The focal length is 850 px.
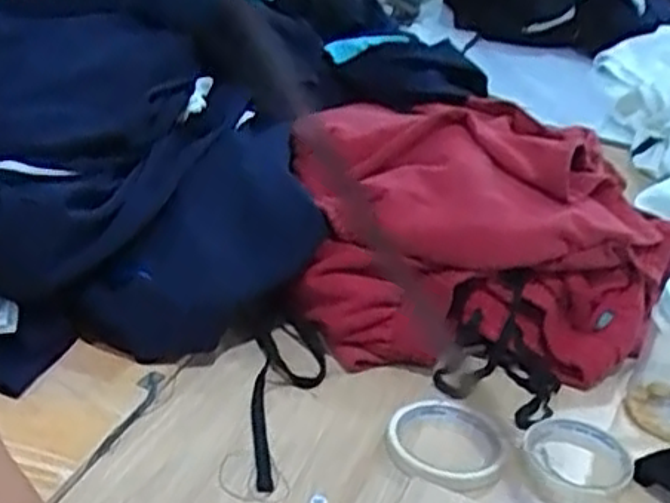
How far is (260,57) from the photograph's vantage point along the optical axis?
3.119 ft

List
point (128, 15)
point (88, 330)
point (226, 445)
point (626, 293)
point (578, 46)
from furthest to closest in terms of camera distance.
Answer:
point (578, 46) > point (128, 15) > point (626, 293) > point (88, 330) > point (226, 445)

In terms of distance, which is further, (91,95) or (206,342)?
(91,95)

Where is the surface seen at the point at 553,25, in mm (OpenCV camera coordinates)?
(490, -504, 1906)

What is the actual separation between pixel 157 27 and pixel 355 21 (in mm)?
257

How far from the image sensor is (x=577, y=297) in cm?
78.1

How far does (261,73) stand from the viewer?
96.3cm

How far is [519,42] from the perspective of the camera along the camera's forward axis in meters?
1.863

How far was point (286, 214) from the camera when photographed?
0.752m

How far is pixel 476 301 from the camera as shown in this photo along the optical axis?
77.2 centimetres

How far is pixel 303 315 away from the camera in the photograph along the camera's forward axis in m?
0.767

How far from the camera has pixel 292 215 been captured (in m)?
0.751

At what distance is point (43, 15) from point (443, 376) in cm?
53.7

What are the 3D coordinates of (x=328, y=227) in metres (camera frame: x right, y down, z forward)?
(-0.006, -0.021, 0.762)

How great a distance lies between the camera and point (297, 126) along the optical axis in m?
0.863

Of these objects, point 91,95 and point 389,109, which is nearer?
point 91,95

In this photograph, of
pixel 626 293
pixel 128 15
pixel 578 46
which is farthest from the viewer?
pixel 578 46

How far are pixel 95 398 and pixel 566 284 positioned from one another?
42.8 centimetres

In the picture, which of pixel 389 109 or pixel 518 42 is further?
pixel 518 42

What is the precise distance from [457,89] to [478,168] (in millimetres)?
221

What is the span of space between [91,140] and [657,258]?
1.777 ft

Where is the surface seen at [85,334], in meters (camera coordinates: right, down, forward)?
(-0.208, 0.069, 0.709)

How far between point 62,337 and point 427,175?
35.1cm
